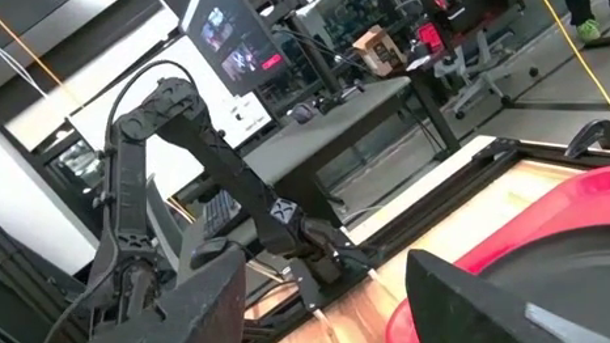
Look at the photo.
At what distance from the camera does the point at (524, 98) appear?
About 3110mm

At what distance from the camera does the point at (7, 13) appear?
About 3015mm

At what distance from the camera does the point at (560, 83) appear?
About 2970mm

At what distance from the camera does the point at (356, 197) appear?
About 3401mm

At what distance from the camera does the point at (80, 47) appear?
About 3172mm

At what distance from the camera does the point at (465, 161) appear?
About 794mm

